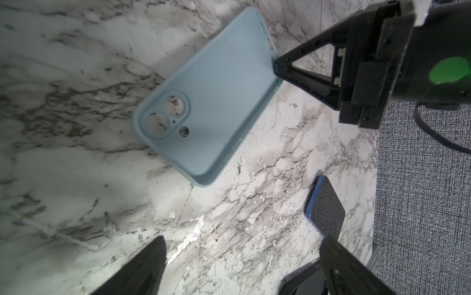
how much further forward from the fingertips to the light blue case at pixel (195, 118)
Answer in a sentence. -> Looking down the gripper's axis, the fingertips are behind the light blue case at pixel (195, 118) by 0.069 meters.
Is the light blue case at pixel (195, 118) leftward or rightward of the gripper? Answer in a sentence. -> To bring the tool in line with the light blue case at pixel (195, 118), nudge it left.
